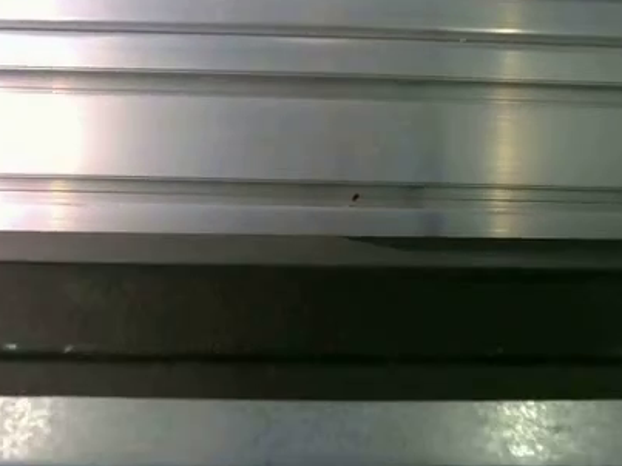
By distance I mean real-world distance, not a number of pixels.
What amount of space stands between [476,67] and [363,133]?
0.049 meters

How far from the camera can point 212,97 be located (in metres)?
0.226

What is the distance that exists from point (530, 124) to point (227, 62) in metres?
0.114

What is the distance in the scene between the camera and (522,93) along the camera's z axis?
231mm

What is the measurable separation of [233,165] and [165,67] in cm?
4.4

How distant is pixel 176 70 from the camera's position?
0.732 feet

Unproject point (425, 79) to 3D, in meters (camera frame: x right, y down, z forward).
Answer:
(0.043, -0.058, 0.228)

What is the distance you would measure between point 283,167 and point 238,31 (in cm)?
5.3

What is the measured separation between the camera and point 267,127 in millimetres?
227

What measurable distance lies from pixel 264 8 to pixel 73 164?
9.1cm

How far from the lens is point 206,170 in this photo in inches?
8.89

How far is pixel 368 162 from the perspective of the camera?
225mm

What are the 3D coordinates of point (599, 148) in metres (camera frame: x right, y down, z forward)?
(0.106, -0.031, 0.224)

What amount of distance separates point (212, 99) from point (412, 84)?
2.96 inches

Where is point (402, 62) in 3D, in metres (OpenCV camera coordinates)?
(0.034, -0.064, 0.226)

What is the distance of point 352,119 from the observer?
22.6 cm

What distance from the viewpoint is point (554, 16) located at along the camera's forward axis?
0.229 m

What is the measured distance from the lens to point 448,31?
0.227 metres
